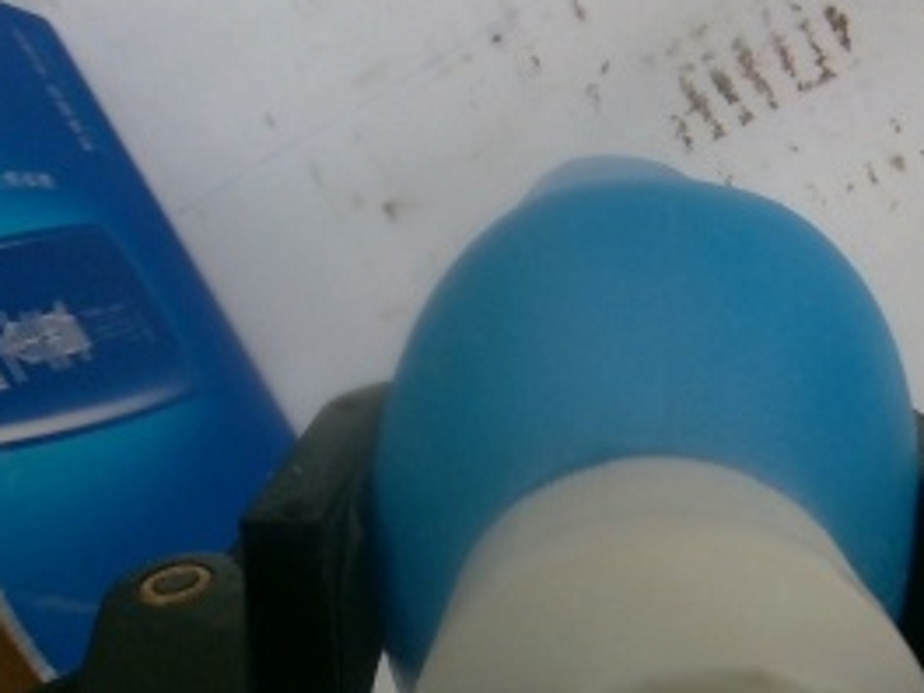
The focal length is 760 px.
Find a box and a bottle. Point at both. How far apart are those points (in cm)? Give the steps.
Box: pixel (40, 432), depth ≈ 19.8 cm
Bottle: pixel (631, 495), depth ≈ 6.4 cm
Gap in the image plane ≈ 13.7 cm
Depth gap = 19.8 - 6.4 = 13.4 cm
Total distance = √(gap in the image plane² + depth gap²) = √(13.7² + 13.4²) = 19.2 cm
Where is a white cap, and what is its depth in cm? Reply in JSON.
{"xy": [673, 663], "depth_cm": 5.2}
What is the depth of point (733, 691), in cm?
5.1
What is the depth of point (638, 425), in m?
0.075
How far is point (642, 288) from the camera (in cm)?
8.1
